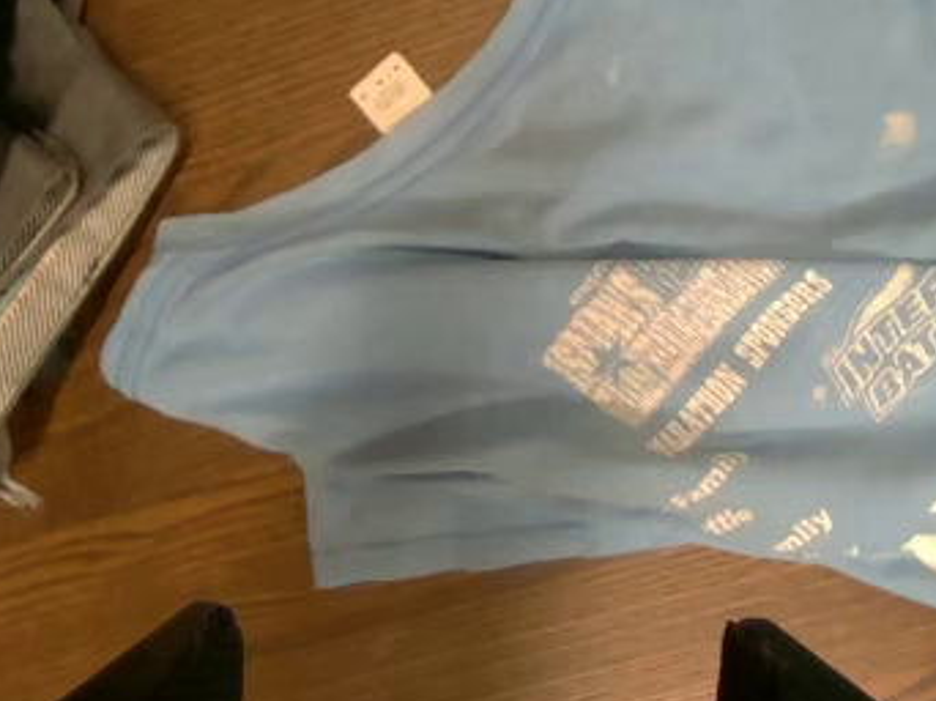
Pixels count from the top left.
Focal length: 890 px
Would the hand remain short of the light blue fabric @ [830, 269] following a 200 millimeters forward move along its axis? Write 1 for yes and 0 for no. 1
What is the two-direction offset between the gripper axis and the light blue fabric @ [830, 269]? right: 5.5 inches, then down: 2.4 inches
